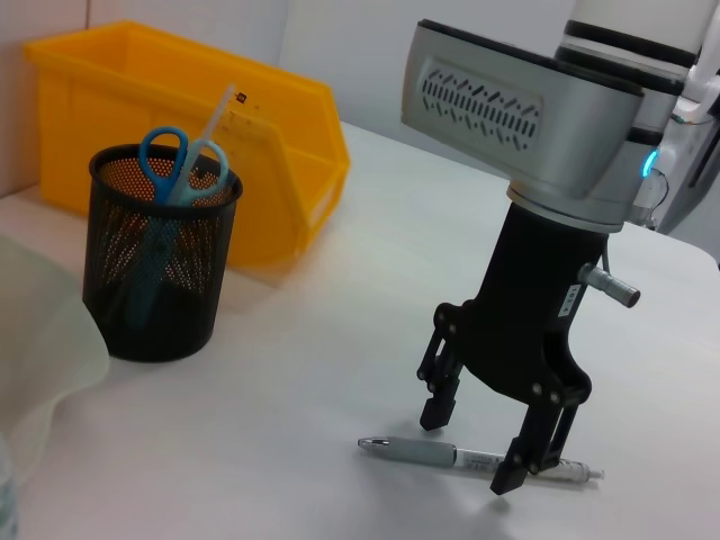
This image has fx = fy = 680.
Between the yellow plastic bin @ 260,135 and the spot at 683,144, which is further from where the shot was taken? The spot at 683,144
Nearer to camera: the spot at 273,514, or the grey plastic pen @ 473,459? The spot at 273,514
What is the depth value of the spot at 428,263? 0.611 meters
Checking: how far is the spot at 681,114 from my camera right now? 1.782 meters
